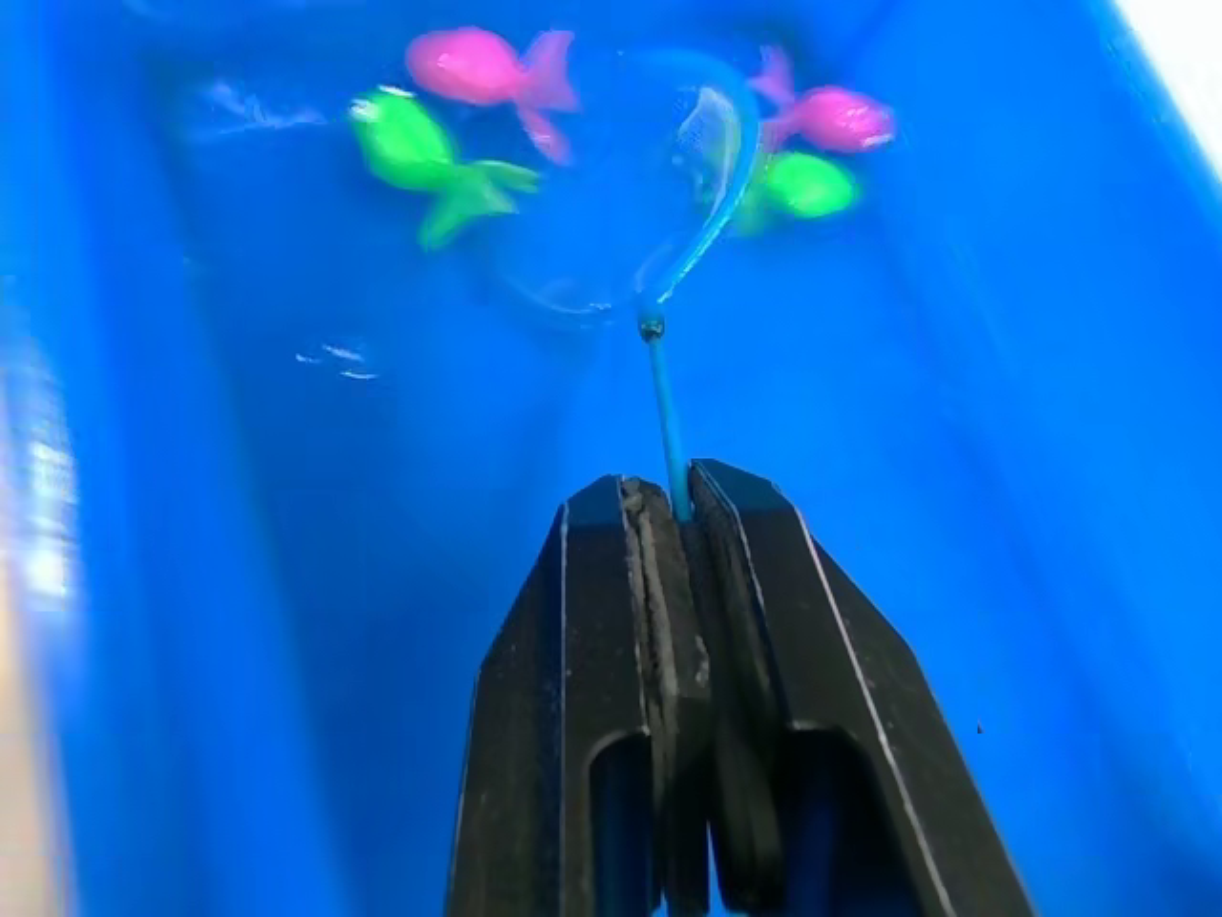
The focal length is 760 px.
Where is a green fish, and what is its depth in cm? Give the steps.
Pixel: (409, 151)
Edges: (398, 90), (483, 215)
Span in the image = √((483 - 398)² + (215 - 90)²) = 151 px
Real span ≈ 3.2 cm
Depth = focal length · real span / span in the image = 760 · 3.2 / 151 = 16.1 cm
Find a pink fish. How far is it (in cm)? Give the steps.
Pixel: (468, 65)
Edges: (434, 92), (576, 97)
Span in the image = √((576 - 434)² + (97 - 92)²) = 142 px
Real span ≈ 3.2 cm
Depth = focal length · real span / span in the image = 760 · 3.2 / 142 = 17.1 cm
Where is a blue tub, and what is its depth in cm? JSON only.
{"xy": [969, 362], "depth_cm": 18.9}
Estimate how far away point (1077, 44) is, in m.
0.154
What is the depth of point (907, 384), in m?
0.186
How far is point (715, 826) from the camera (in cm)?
6.0
